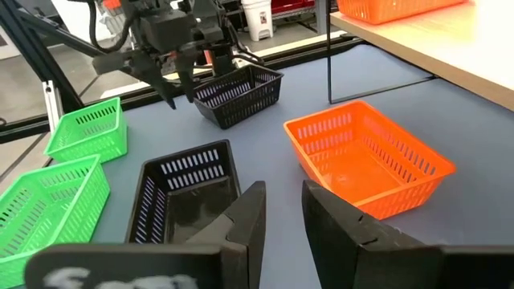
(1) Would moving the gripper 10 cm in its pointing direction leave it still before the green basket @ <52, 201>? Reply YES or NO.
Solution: YES.
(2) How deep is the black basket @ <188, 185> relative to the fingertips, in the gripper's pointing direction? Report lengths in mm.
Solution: 193 mm.
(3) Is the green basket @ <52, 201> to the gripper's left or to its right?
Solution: Left.
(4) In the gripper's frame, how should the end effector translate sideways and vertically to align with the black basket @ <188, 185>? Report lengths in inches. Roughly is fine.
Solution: 4 in to the left and 4 in down.
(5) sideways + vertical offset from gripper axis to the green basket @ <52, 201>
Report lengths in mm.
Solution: 289 mm to the left and 137 mm down.
